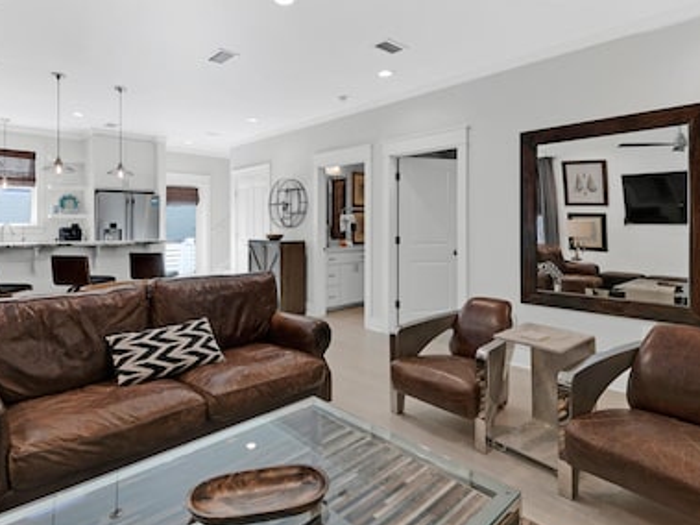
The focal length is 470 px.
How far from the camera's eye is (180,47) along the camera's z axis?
151 inches

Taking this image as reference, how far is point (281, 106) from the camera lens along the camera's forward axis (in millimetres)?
5761

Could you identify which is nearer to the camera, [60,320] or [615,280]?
[60,320]

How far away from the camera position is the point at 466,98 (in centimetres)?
465

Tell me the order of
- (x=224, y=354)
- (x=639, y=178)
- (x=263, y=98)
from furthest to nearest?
(x=263, y=98), (x=639, y=178), (x=224, y=354)

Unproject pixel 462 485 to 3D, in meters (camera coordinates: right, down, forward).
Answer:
(0.37, 0.76, 1.65)

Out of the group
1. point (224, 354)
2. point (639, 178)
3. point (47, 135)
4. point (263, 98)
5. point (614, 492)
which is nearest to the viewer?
point (614, 492)

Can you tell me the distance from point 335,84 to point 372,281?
7.54ft

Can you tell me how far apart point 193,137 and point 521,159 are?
5343 mm

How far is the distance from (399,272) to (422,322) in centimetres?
224

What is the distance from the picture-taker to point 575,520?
212cm

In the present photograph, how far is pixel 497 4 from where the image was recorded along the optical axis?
3.24m

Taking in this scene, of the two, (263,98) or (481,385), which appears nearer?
(481,385)

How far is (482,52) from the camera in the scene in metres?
4.12

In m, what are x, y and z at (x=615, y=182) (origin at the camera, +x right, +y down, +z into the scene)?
(2.01, -0.62, 3.77)

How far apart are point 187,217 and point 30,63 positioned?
4620 mm

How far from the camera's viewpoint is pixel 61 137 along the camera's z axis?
272 inches

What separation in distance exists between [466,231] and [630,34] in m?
1.97

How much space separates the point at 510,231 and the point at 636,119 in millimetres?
1255

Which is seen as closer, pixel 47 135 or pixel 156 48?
pixel 156 48

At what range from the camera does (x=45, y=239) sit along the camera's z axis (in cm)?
677

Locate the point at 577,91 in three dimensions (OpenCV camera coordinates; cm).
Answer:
(180, -138, 393)

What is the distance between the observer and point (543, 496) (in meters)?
2.30
